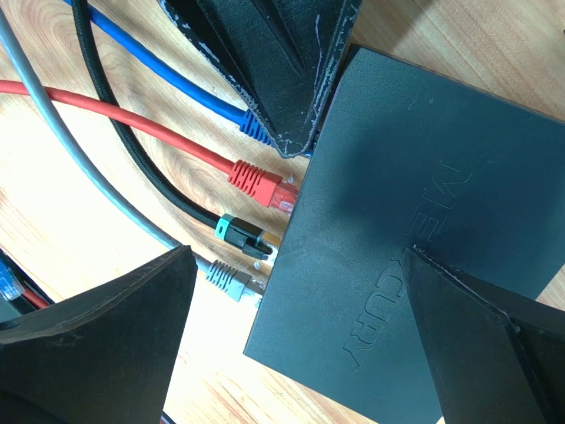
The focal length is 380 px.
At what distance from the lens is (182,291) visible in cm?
13.5

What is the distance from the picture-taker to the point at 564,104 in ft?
0.430

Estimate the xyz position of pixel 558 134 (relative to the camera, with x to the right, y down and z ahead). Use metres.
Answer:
(0.088, -0.025, 0.115)

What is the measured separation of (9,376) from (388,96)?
12.3cm

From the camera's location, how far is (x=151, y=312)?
109 millimetres

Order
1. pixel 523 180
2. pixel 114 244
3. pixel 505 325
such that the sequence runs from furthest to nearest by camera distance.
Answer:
pixel 114 244
pixel 523 180
pixel 505 325

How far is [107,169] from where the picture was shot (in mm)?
218

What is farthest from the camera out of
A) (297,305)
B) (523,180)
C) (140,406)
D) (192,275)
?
(297,305)

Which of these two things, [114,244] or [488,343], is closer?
[488,343]

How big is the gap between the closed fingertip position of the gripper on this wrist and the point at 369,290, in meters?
0.034

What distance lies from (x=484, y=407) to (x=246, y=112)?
13.0 centimetres

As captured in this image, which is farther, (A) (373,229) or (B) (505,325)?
(A) (373,229)

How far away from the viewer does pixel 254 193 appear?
169 mm

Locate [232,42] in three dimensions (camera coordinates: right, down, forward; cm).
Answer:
(-1.6, -5.3, 11.9)

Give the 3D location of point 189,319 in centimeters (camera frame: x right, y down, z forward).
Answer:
(-5.8, 6.7, 24.2)

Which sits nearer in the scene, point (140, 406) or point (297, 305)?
point (140, 406)

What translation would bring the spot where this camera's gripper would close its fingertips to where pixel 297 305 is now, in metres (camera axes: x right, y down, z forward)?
(-0.001, 0.025, 0.021)

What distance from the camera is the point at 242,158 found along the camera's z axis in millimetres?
186

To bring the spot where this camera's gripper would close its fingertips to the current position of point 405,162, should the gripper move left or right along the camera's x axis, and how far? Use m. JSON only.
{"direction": "right", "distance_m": 0.036}

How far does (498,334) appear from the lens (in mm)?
79

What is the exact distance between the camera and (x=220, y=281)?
20.1 cm

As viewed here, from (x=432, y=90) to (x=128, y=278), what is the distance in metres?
0.113

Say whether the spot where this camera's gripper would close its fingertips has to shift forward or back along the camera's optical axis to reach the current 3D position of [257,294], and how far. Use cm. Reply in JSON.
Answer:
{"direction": "forward", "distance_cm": 5.3}

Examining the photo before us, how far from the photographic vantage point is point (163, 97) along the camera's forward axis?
0.620ft

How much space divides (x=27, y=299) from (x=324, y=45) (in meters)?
0.298

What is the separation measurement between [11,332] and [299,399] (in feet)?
0.647

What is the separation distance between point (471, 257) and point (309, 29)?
0.099m
